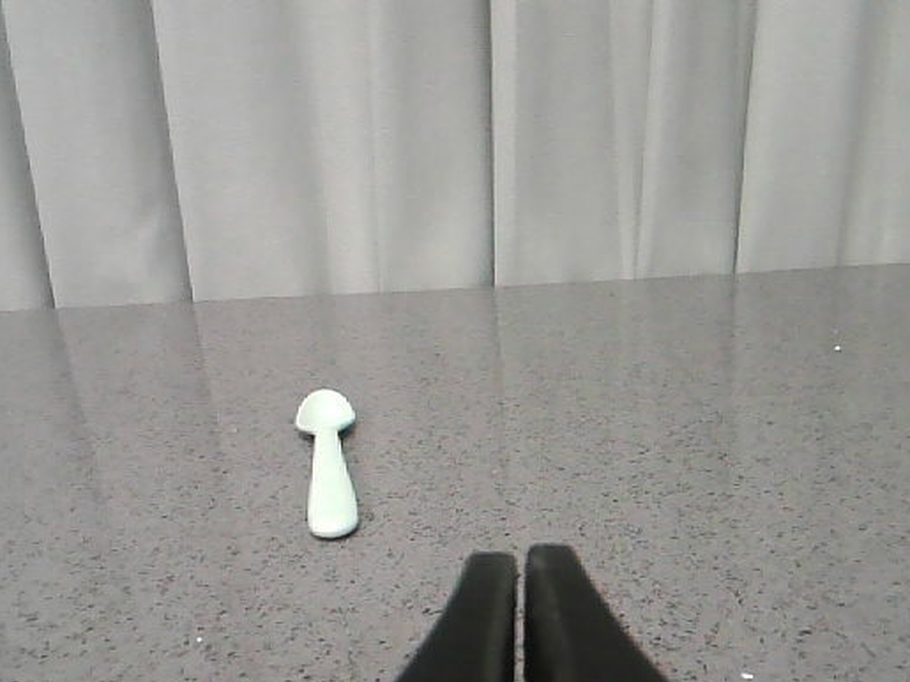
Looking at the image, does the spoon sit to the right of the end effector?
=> No.
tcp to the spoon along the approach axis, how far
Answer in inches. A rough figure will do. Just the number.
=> 14
